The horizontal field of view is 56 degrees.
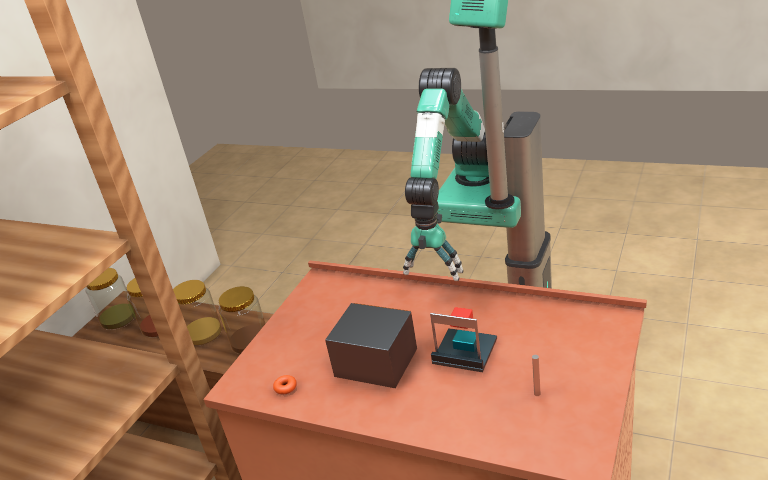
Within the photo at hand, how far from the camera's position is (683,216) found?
382.6cm

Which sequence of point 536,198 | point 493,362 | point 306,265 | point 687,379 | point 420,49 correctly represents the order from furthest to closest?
point 420,49, point 306,265, point 687,379, point 536,198, point 493,362

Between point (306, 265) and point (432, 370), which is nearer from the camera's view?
point (432, 370)

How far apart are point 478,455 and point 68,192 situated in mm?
2238

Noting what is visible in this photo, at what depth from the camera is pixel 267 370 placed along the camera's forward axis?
6.570 ft

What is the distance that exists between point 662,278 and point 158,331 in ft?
7.750

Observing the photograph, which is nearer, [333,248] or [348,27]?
[333,248]

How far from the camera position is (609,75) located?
5.345 metres

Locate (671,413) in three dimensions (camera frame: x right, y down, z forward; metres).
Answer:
(1.076, 0.649, 2.715)

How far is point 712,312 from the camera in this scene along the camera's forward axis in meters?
3.156

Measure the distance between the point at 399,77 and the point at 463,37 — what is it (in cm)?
67.2

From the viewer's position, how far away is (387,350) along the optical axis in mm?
1800

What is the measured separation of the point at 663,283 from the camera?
3376 mm

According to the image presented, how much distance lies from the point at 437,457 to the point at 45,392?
3.952ft

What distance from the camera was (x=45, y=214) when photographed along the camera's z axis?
2995 mm

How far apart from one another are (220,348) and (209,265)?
132.1 cm

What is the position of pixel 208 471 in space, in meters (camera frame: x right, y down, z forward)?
(-0.568, 0.749, 2.347)

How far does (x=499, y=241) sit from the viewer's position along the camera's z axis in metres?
3.886

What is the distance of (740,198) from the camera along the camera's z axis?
12.767 ft

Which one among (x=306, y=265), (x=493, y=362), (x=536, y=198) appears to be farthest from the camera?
(x=306, y=265)

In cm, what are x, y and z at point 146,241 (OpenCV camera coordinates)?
(-63.5, 0.4, 194.1)

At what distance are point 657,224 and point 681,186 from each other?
0.437 meters
